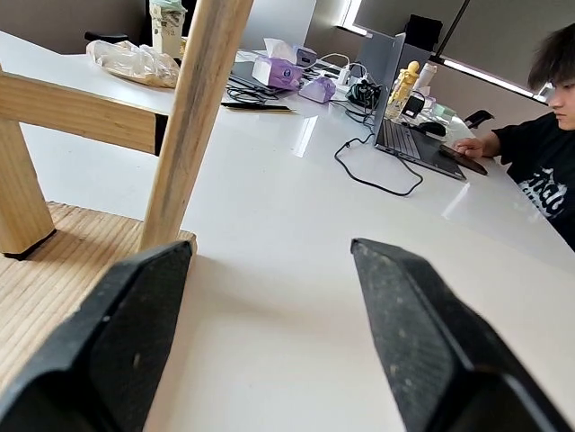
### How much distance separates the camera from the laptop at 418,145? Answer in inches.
28.4 in.

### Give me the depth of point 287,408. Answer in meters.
Close to 0.167 m.

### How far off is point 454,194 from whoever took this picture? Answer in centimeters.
Close to 52.9 cm.

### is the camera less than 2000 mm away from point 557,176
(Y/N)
Y

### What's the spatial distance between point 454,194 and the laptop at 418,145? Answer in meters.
Roughly 0.250 m in a straight line.

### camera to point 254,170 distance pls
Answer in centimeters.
It's roughly 37.8 cm from the lens.

